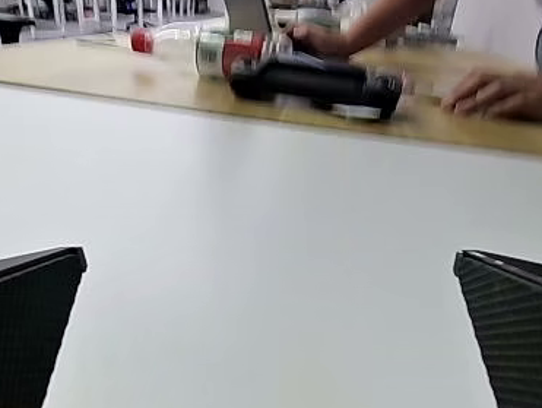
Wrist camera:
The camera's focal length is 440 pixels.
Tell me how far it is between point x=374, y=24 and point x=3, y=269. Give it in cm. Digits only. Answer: 97.5
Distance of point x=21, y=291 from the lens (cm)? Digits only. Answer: 7.6
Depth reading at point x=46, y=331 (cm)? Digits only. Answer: 8.3
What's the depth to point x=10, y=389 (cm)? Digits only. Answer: 7.2
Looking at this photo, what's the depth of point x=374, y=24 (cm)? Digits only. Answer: 93.5
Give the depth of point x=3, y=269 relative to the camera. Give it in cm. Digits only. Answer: 7.4
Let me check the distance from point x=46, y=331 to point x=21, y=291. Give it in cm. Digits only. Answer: 1.1
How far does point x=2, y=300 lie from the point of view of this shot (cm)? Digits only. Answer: 7.1
